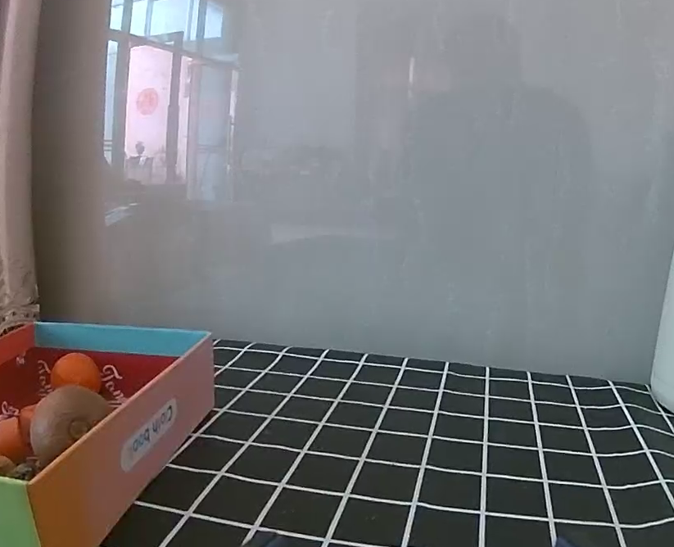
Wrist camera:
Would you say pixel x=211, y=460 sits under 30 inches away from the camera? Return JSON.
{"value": true}
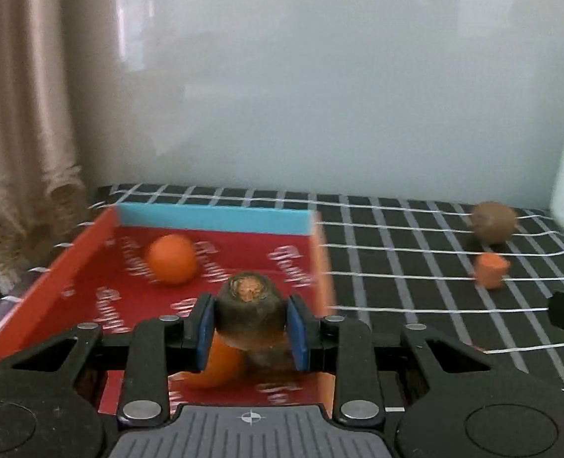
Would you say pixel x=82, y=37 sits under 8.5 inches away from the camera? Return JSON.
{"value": false}
